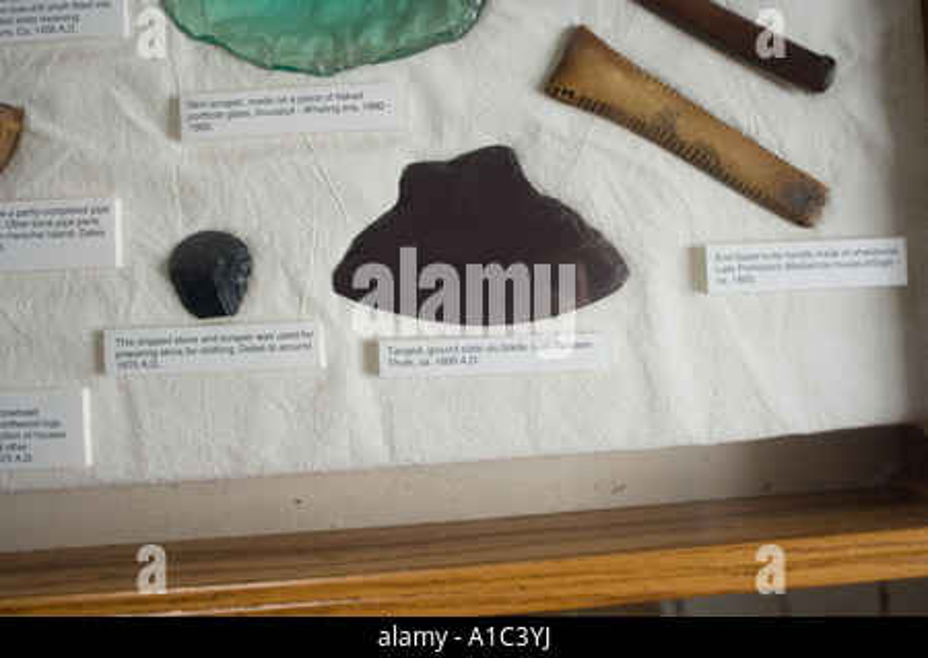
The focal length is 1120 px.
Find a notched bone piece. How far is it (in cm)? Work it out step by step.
Position in the image: (681, 128)
Edge pixels: (564, 56), (821, 211)
Span in the image = sqrt((821 - 564)^2 + (211 - 56)^2) = 300 px
Actual span ≈ 10.5 cm
Depth = focal length * actual span / span in the image = 1120 * 10.5 / 300 = 39.2 cm
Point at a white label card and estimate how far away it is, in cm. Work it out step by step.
Position in the image: (495, 355)
Edge pixels: (380, 359), (611, 353)
Span in the image = sqrt((611 - 380)^2 + (359 - 353)^2) = 231 px
Actual span ≈ 8.0 cm
Depth = focal length * actual span / span in the image = 1120 * 8.0 / 231 = 38.8 cm
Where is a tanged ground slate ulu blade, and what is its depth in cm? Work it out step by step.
Position in the image: (479, 248)
Edge pixels: (351, 246), (617, 252)
Span in the image = sqrt((617 - 351)^2 + (252 - 246)^2) = 266 px
Actual span ≈ 9.2 cm
Depth = focal length * actual span / span in the image = 1120 * 9.2 / 266 = 38.7 cm
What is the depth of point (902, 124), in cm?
39.8
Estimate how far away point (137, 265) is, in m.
0.386
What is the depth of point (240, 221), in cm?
38.7
